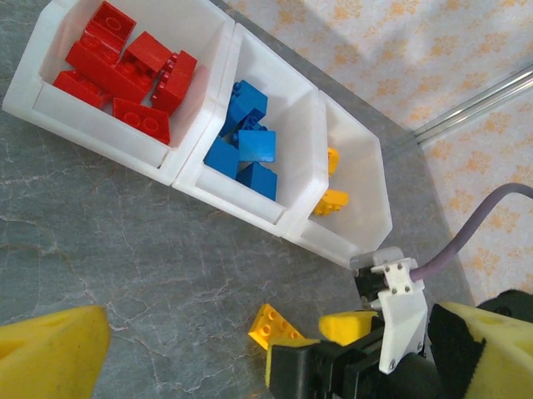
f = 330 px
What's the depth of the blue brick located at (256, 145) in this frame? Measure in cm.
33.0

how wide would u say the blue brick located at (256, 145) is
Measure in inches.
1.6

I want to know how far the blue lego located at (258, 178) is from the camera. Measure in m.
0.325

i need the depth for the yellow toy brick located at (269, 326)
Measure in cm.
29.3

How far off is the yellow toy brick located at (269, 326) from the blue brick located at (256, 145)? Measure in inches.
6.8

